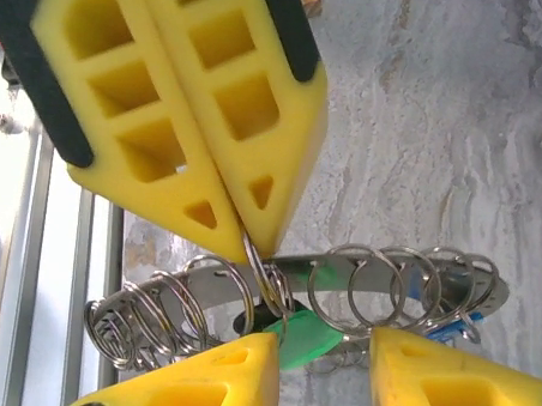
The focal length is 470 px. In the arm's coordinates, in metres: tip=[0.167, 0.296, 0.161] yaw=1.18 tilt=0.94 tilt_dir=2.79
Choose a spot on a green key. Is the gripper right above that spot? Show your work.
Green key: at (307, 341)
Spot straight below the gripper: (339, 398)
Error right in the image ≈ -0.005 m
Error up in the image ≈ 0.007 m
Image right, in the arm's axes = (cos(yaw), sin(yaw)) = (cos(1.18), sin(1.18)) = (0.381, 0.925)
Image up, in the arm's axes = (-sin(yaw), cos(yaw)) = (-0.925, 0.381)
Move = error right × image right + error up × image up = -0.005 × (0.381, 0.925) + 0.007 × (-0.925, 0.381) = (-0.008, -0.002) m
Target = tip + move = (0.167, 0.296) + (-0.008, -0.002) = (0.159, 0.294) m
Length of the move = √((-0.008)² + (-0.002)²) = 0.008 m
Lined up (within 0.02 m)? 0.008 < 0.02, so yes
